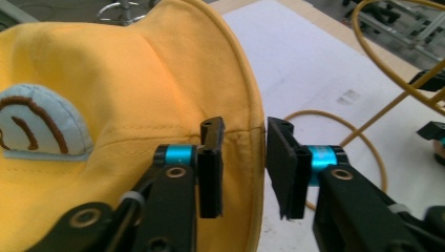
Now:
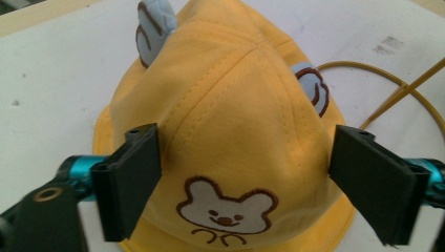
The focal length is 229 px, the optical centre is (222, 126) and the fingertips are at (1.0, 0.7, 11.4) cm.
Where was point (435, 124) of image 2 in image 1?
[376, 163]
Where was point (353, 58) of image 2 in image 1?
[320, 107]
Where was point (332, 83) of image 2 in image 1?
[301, 127]
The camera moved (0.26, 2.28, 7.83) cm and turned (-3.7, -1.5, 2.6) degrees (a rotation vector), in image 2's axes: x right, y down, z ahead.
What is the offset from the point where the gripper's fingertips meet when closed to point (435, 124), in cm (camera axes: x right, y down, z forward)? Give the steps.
Same point in image 1: (376, 163)
Lens distortion: small
Corrected for the turn = (376, 163) rotated by (3.7, 1.5, -2.6) degrees = (385, 141)
Parallax in x = 385 - 435 = -50 px
Pixels from centre = 385 - 222 = 163 px
Depth = (focal length × move right - pixels from centre × move ahead) / parallax = (229 × 0.26 - 163 × 7.83) / (-50) = (59.54 - 1276.29) / (-50) = -1216.75 / (-50) = 24.3 cm
Right of the camera ≈ 22.8 cm
Down from the camera ≈ -0.2 cm
Offset = (right, down, depth) - fingertips = (22.8, -0.2, 24.3) - (1.0, 0.7, 11.4) = (21.8, -0.9, 12.9) cm
If I closed now, would that point be between the fingertips? no
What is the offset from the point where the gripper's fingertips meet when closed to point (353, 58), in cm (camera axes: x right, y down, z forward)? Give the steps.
Same point in image 1: (320, 107)
Lens distortion: small
Corrected for the turn = (320, 107) rotated by (3.7, 1.5, -2.6) degrees = (327, 87)
Parallax in y = 87 - 58 = 29 px
Pixels from centre = 87 - 126 = -39 px
Depth = (focal length × move down - pixels from centre × move ahead) / parallax = (229 × 2.28 - (-39) × 7.83) / 29 = (522.12 - (-305.37)) / 29 = 827.49 / 29 = 28.5 cm
Right of the camera = (x - centre x) × depth / focal length = (353 - 222) × 28.5 / 229 = 16.3 cm
Down from the camera = (y - centre y) × depth / focal length = (58 - 126) × 28.5 / 229 = -8.5 cm
Offset = (right, down, depth) - fingertips = (16.3, -8.5, 28.5) - (1.0, 0.7, 11.4) = (15.3, -9.2, 17.1) cm
If I closed now, would that point be between the fingertips? no
